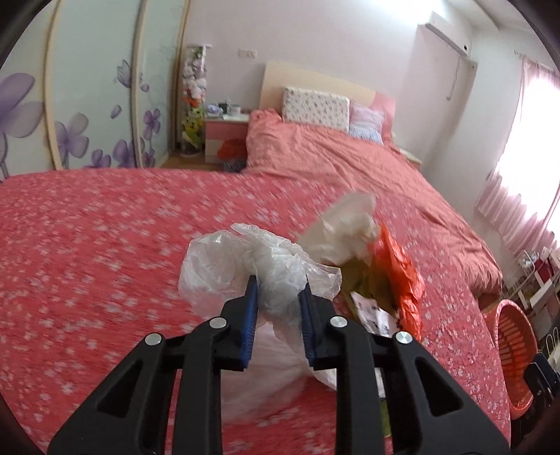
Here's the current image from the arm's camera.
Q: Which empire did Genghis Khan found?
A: The Mongol Empire
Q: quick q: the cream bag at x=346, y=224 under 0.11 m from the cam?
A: No
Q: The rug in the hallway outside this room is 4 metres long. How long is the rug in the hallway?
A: The hallway rug is 4 metres long.
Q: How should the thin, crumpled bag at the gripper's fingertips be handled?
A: Pinch a gathered fold of it and lift slowly so the thin material doesn't slip or tear.
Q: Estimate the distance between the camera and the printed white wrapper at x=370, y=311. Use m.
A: 0.15
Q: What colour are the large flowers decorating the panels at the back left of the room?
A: Purple
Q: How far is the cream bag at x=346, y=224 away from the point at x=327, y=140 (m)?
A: 1.57
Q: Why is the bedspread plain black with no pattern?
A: The bedspread isn't plain black; it is pink with a floral pattern.
